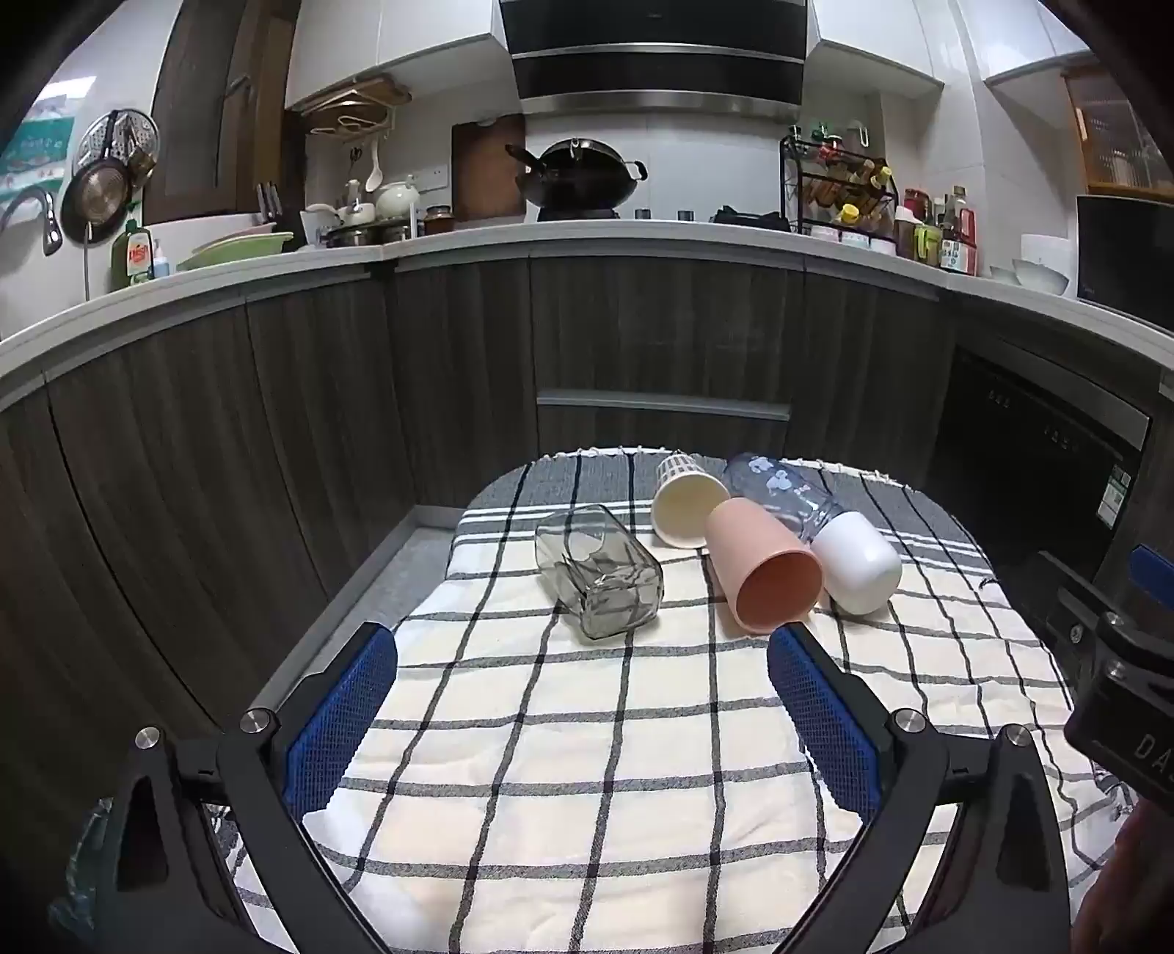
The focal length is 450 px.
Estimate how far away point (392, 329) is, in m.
1.00
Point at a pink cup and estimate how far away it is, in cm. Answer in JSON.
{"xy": [772, 577], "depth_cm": 32.6}
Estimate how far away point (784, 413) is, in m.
0.94
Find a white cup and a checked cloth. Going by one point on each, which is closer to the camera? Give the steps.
White cup: pixel (687, 492), depth ≈ 38.9 cm
Checked cloth: pixel (544, 787), depth ≈ 20.9 cm
Compare the depths: 20.9 < 38.9
Answer: checked cloth
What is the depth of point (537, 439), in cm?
109.2
